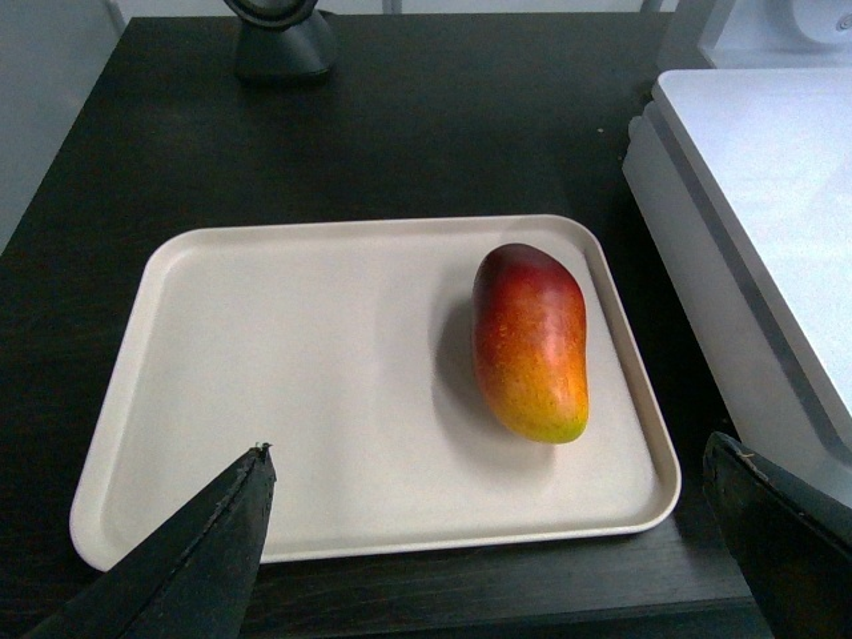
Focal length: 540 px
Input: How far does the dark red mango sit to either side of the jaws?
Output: 3.7 cm to the right or so.
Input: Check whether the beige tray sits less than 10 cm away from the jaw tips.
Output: no
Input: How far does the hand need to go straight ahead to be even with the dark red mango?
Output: 14.7 cm ahead.
